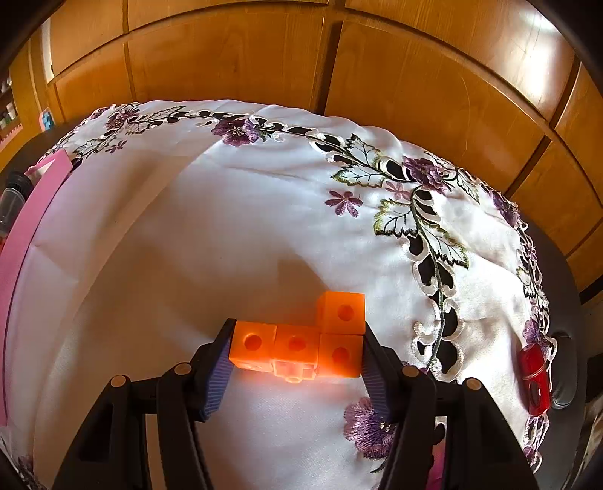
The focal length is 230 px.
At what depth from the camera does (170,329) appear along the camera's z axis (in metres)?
0.107

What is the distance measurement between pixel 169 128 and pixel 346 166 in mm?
203

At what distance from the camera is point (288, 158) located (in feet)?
0.618

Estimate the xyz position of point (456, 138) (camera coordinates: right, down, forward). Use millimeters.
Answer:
(248, -192, 256)

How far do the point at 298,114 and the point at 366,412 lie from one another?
0.987 feet

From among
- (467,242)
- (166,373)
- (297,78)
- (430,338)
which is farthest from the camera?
(297,78)

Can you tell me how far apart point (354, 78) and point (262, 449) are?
0.388 metres

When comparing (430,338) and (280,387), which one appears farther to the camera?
(430,338)

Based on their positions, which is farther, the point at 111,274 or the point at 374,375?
the point at 111,274

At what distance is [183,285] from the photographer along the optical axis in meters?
0.121

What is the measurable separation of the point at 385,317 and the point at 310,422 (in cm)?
7.3

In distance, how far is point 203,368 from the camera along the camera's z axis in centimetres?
7.6

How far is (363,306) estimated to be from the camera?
4.13 inches

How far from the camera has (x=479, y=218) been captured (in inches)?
7.50

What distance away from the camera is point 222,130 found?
203 millimetres

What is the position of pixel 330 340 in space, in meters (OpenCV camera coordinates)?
(0.015, 0.034, 0.097)

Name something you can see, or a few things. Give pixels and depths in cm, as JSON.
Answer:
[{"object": "floral tablecloth", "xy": [226, 226], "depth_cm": 14.5}]

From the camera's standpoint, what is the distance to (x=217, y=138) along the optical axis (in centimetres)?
19.4
